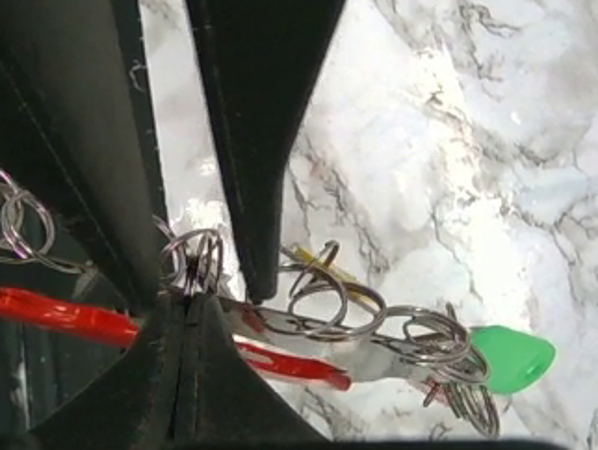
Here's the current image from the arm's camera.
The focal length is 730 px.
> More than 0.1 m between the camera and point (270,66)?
nope
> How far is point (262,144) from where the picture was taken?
9.6 cm
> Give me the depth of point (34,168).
9.7 cm
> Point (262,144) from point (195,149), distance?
34.7 cm
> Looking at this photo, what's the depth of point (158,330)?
12.1 cm
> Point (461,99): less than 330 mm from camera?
nope
